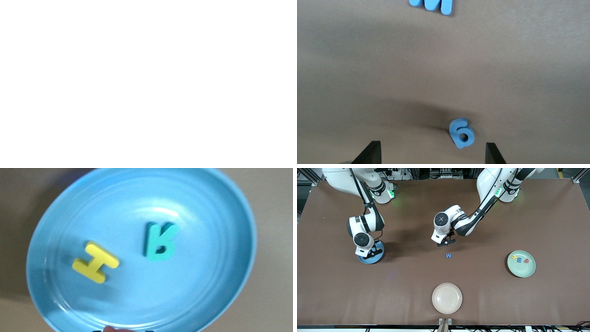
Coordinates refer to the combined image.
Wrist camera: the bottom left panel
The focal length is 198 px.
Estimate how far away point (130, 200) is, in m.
0.150
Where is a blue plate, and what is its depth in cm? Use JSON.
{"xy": [216, 212], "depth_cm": 16.6}
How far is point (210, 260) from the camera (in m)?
0.197
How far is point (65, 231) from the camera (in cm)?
15.1
